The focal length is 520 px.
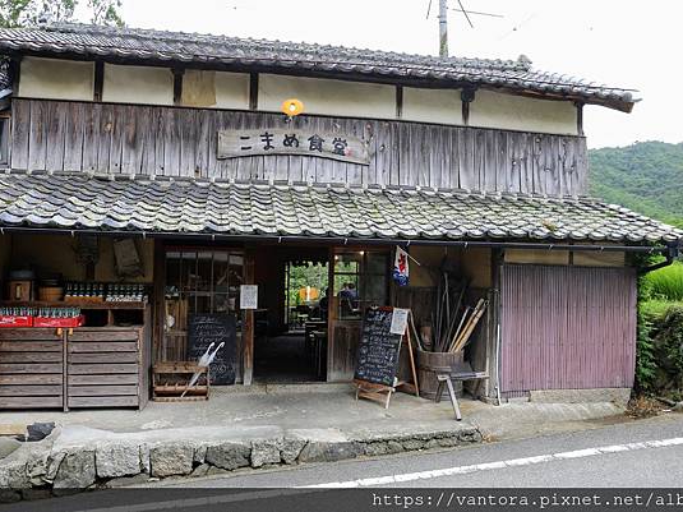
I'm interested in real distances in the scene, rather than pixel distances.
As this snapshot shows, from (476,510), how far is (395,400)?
337 cm

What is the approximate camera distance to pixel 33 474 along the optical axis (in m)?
5.37

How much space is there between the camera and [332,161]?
8.65 meters

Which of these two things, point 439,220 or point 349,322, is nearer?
point 439,220

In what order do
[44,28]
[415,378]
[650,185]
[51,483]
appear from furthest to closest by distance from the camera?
[650,185], [44,28], [415,378], [51,483]

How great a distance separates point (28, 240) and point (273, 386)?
4.45m

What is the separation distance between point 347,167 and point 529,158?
3.28 metres

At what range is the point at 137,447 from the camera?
5.57 metres

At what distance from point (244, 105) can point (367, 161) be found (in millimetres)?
2223

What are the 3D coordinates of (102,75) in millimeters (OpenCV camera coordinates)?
(-3758, -2833, 8065)

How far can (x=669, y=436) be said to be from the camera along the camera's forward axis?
6.68 metres

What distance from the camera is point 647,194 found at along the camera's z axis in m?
26.3

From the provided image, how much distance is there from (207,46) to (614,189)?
24.3 meters

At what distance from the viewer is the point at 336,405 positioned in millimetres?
7699

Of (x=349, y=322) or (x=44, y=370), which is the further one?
(x=349, y=322)

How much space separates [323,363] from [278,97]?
4.85 m

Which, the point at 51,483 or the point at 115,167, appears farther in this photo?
the point at 115,167

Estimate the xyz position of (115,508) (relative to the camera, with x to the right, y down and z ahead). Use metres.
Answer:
(-2.18, 2.43, 4.93)

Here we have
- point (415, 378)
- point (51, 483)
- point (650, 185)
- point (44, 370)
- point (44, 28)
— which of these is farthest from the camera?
point (650, 185)

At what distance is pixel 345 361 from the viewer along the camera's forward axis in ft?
29.4

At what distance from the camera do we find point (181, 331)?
28.0 feet

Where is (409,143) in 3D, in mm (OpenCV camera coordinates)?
(1162, -1932, 8895)

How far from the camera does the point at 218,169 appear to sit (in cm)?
835
